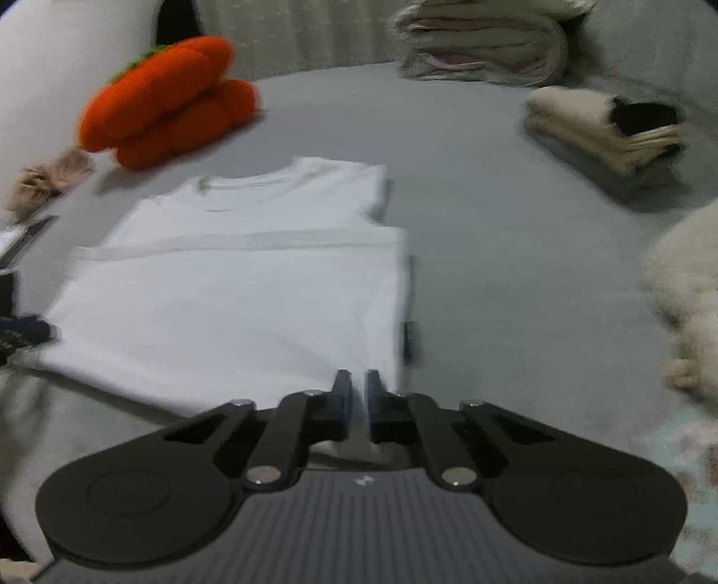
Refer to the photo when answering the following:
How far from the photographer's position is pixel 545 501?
0.143 feet

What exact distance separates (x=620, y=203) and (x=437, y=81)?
66.9 cm

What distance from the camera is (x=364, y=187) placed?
30.4 cm

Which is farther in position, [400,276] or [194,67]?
[194,67]

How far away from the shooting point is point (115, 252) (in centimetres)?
27.4

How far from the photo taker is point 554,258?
22.0cm

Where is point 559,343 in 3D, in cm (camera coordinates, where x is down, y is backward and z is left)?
(2.7, -17.0, -11.4)

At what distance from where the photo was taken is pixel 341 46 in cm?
145.2

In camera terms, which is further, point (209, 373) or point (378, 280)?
point (378, 280)

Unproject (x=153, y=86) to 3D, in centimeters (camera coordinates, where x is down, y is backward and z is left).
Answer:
(-33.4, -36.5, 33.3)

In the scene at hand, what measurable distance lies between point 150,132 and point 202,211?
30.8cm

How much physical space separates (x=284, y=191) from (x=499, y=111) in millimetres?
429

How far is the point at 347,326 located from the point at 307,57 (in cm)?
196.3

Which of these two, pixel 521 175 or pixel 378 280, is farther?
pixel 521 175

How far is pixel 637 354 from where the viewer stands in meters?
0.154

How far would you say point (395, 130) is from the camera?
44.0 cm

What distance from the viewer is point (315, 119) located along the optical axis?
53.9 cm

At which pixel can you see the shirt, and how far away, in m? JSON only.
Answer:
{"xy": [234, 288], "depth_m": 0.223}
